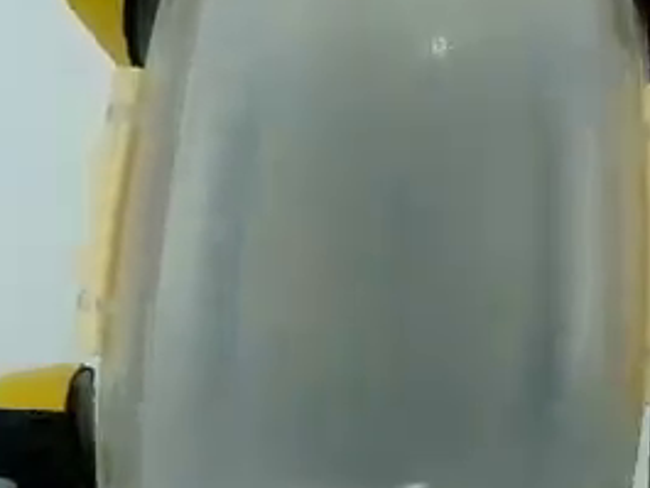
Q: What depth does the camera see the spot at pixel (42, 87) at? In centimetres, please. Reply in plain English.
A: Relative to the camera, the spot at pixel (42, 87) sits at a depth of 19.9 cm.
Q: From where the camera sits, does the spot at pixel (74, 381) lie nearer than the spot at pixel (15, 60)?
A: yep
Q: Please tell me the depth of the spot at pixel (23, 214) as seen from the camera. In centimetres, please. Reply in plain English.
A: Measured from the camera, the spot at pixel (23, 214) is 19.4 cm away.
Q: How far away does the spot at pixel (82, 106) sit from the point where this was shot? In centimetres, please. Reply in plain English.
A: From where the picture was taken, the spot at pixel (82, 106) is about 19.2 cm away.
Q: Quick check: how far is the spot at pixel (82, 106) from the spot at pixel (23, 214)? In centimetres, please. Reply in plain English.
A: Between the spot at pixel (82, 106) and the spot at pixel (23, 214), the distance is 5.3 cm.
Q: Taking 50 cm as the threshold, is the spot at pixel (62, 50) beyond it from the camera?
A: nope
